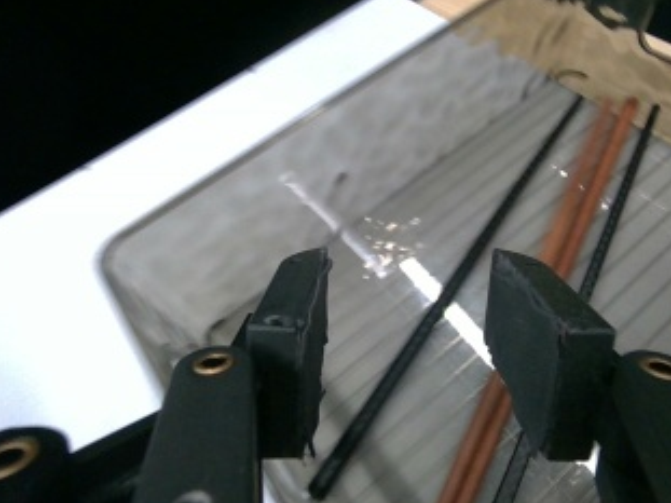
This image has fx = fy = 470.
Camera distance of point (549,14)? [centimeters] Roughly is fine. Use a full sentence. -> In this image, the depth of point (549,14) is roughly 23 cm.
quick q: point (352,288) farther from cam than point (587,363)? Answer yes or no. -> Yes
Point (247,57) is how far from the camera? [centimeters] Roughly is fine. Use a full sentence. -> The depth of point (247,57) is 42 cm.
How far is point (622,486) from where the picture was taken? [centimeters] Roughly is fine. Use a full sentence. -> The depth of point (622,486) is 6 cm.
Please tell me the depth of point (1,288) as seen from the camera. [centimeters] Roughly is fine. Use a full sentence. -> Looking through the camera, point (1,288) is about 26 cm away.
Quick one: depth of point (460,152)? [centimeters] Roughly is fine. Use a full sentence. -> The estimated depth of point (460,152) from the camera is 25 cm.
